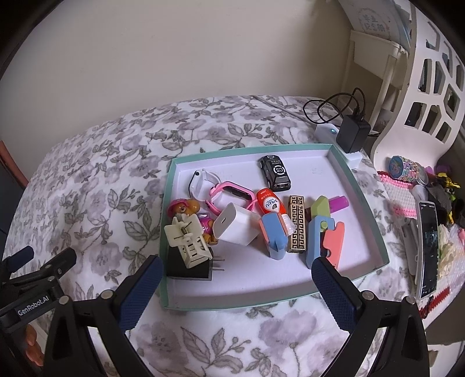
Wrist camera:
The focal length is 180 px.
If this shot were printed on clear film and looked at from the front, would the black plug adapter at column 354, row 130 appear on the right or left of the black toy car at column 272, row 165?
A. right
B. left
A.
If a gripper meant to grasp the leftmost of the black plug adapter at column 354, row 130 or the black toy car at column 272, row 165 in the image slipped onto the other one, which did it end up grasping?
A. the black plug adapter
B. the black toy car
A.
